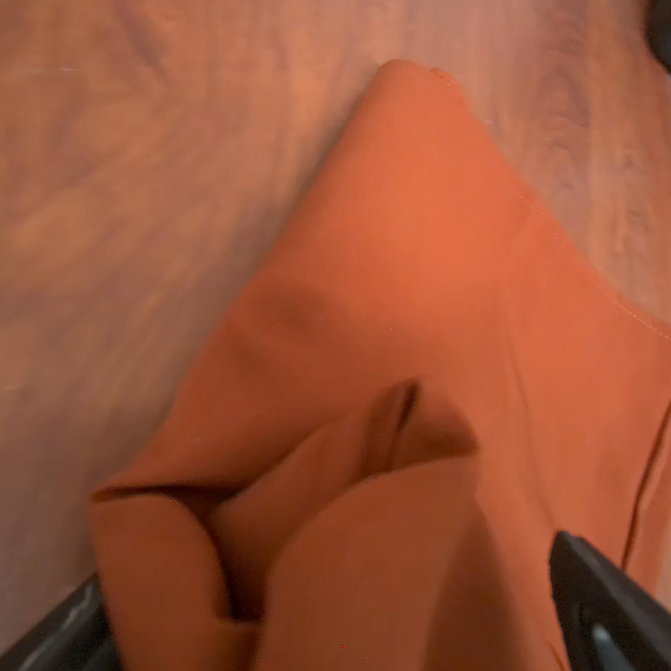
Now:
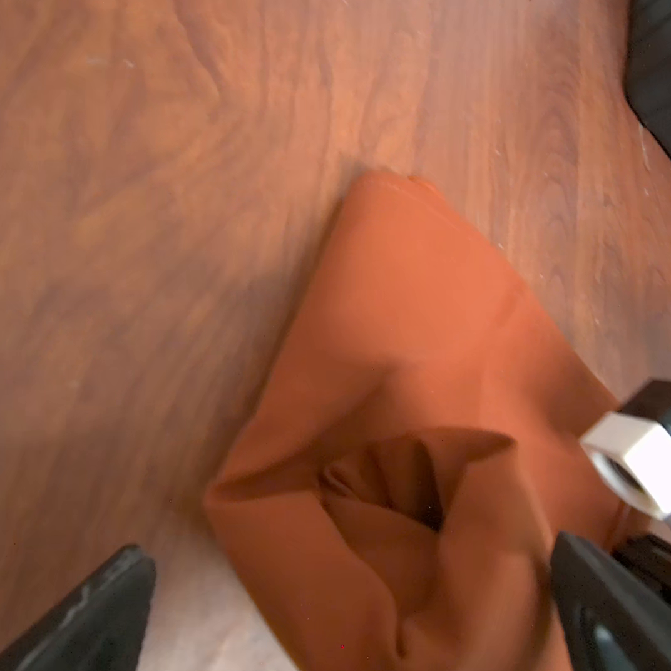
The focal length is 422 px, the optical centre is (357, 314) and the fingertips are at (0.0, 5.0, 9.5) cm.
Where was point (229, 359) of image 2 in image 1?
[178, 352]
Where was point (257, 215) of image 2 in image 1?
[207, 208]
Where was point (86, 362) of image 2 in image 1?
[24, 364]
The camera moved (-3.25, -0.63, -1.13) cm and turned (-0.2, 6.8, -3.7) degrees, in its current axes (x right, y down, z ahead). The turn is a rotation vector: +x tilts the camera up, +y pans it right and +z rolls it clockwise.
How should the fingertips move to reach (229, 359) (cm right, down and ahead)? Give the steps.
In image 1: (178, 352)
Lens distortion: small
Without the rotation = (178, 352) rotated by (0.2, -6.8, 3.7) degrees = (113, 339)
Parallax in x = 113 − 229 = -116 px
Pixels from centre = 113 − 357 = -244 px
Depth = (focal length × move right − pixels from centre × move ahead) ÷ parallax = (422 × (-3.25) − (-244) × (-1.13)) ÷ (-116) = (-1371.5 − 275.72) ÷ (-116) = -1647.22 ÷ (-116) = 14.2 cm
Right of the camera = (x − centre x) × depth ÷ focal length = (229 − 357) × 14.2 ÷ 422 = -4.3 cm
Down from the camera = (y − centre y) × depth ÷ focal length = (359 − 314) × 14.2 ÷ 422 = 1.5 cm
From the fingertips = (right, down, depth) − fingertips = (-4.3, 1.5, 14.2) − (0.0, 5.0, 9.5) = (-4.3, -3.5, 4.7) cm
If I closed now, would that point be between the fingertips? no
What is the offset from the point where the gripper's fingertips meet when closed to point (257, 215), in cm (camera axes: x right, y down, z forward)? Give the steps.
In image 1: (207, 208)
Lens distortion: small
Without the rotation = (207, 208) rotated by (0.2, -6.8, 3.7) degrees = (155, 189)
Parallax in x = 155 − 257 = -102 px
Pixels from centre = 155 − 357 = -202 px
Depth = (focal length × move right − pixels from centre × move ahead) ÷ parallax = (422 × (-3.25) − (-202) × (-1.13)) ÷ (-102) = (-1371.5 − 228.26) ÷ (-102) = -1599.76 ÷ (-102) = 15.7 cm
Right of the camera ≈ -3.7 cm
Down from the camera ≈ -3.5 cm
From the fingertips = (right, down, depth) − fingertips = (-3.7, -3.5, 15.7) − (0.0, 5.0, 9.5) = (-3.7, -8.5, 6.2) cm
If I closed now, would that point be between the fingertips? no
